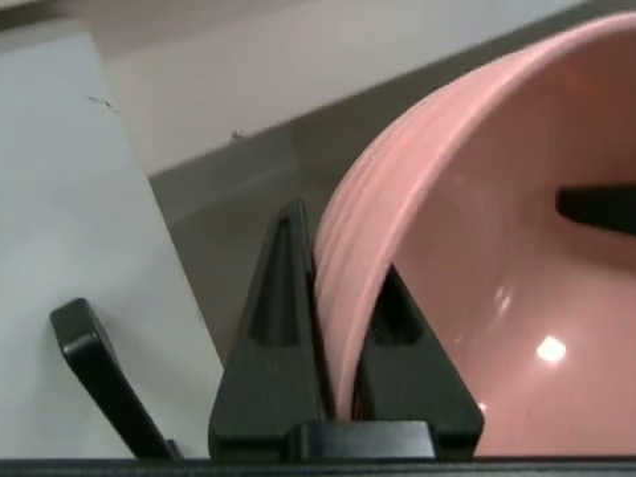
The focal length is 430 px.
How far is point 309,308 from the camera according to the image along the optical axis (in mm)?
89

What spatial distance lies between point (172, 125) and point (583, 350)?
17.6 cm

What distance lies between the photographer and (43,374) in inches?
6.01

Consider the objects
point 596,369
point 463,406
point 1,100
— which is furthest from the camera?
point 596,369

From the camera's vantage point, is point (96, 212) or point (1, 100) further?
point (96, 212)

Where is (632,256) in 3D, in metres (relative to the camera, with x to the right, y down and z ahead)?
(0.113, 0.007, 0.166)

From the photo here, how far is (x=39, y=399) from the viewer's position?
15.5cm

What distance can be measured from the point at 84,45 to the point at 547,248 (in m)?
0.175

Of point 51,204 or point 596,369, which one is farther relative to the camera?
point 596,369

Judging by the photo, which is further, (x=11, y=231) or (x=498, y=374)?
(x=498, y=374)

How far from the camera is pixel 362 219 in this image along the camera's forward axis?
0.090 m

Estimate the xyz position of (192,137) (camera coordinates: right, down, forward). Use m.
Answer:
(-0.048, -0.039, 0.165)

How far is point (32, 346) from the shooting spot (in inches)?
5.78

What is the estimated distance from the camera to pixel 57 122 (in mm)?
129

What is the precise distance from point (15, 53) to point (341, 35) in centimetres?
12.4

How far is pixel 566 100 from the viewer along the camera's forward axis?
13.4cm

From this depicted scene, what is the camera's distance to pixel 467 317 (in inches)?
6.82

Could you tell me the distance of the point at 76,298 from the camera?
14.8 cm

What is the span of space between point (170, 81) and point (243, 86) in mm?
30

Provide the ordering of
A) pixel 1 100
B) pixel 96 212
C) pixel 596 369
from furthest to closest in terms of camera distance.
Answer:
pixel 596 369
pixel 96 212
pixel 1 100

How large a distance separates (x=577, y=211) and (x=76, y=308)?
0.585 ft

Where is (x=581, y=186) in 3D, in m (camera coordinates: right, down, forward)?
(0.092, -0.018, 0.160)

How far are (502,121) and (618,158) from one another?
0.043 metres
